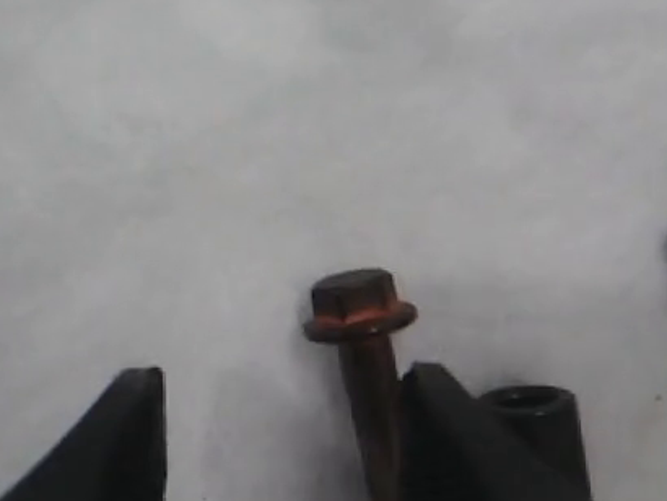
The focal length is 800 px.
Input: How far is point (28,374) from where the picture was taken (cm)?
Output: approximately 14.5cm
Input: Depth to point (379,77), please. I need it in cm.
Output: approximately 15.1cm
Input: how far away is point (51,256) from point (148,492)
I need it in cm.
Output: approximately 6.3cm
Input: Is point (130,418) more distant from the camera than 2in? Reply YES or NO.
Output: YES
